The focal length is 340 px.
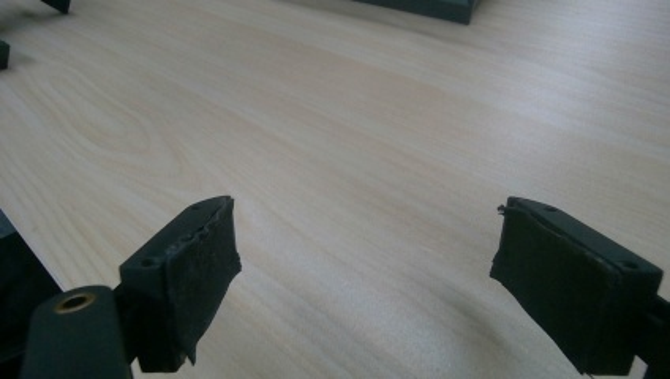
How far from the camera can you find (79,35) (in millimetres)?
275

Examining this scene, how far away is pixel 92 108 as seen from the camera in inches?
8.18

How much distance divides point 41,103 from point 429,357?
0.263m

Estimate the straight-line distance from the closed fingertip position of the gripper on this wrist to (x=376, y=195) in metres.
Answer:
0.039

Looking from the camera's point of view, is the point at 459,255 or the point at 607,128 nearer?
the point at 459,255

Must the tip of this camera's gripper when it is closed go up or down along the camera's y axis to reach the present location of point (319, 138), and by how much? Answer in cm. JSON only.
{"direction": "up", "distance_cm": 3.5}

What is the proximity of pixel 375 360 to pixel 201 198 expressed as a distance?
10.1cm

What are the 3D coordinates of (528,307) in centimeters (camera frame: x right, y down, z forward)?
(4.9, 2.9, 8.5)

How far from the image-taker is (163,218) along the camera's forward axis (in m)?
0.150

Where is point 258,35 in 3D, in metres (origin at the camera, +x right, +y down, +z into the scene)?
(-0.055, -0.114, 0.251)

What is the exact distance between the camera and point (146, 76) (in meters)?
0.227

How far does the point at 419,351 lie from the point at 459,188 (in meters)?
0.071

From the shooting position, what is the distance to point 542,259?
0.080 meters

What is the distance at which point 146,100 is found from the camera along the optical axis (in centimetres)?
20.9

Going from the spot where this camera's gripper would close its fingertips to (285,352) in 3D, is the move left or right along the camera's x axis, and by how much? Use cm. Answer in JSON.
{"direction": "left", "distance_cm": 2.5}

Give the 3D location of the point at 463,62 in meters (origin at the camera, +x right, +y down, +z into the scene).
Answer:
(0.080, -0.079, 0.209)

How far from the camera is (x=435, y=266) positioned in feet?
0.417

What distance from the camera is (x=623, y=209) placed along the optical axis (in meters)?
0.137

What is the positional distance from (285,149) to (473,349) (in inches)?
4.63

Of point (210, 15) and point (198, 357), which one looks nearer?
point (198, 357)

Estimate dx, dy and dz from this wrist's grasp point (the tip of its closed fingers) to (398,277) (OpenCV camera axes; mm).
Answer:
(15, 24, 13)

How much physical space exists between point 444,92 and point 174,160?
14.9 cm

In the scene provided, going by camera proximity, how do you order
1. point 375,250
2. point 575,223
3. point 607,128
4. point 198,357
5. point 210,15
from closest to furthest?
point 575,223
point 198,357
point 375,250
point 607,128
point 210,15

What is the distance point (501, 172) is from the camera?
15.3 centimetres

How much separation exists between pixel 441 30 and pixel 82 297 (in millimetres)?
249

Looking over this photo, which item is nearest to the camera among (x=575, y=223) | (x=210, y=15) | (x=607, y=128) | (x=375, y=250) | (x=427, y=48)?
(x=575, y=223)

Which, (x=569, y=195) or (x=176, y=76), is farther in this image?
(x=176, y=76)
